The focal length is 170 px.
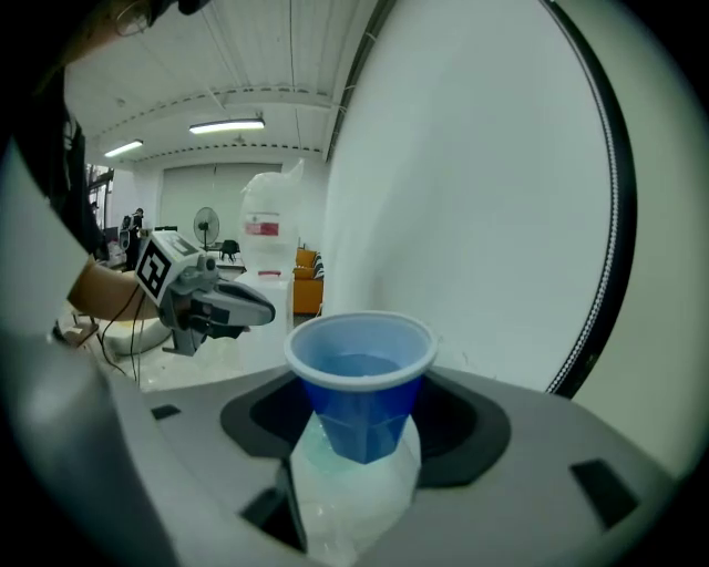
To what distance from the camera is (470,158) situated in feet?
0.460

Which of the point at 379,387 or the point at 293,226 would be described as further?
the point at 293,226

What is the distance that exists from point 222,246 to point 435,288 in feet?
14.921

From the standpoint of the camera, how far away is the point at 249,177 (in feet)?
10.586

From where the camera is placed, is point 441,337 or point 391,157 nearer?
point 441,337

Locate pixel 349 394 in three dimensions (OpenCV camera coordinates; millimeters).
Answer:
(-4, 52, 68)

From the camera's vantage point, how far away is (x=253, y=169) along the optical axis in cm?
319.2

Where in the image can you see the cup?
(361,375)

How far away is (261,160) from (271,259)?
404.6cm

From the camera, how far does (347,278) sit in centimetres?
72.5

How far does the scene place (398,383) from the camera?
0.068m

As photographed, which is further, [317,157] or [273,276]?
[317,157]

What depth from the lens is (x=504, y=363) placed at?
0.103 metres

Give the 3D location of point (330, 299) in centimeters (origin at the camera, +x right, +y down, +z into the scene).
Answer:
(-20.5, 13.9, 120.9)

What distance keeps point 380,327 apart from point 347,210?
81.8 cm

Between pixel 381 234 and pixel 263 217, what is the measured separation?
57.7cm

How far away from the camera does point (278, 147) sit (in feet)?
10.128

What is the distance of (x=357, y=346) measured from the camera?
117 mm
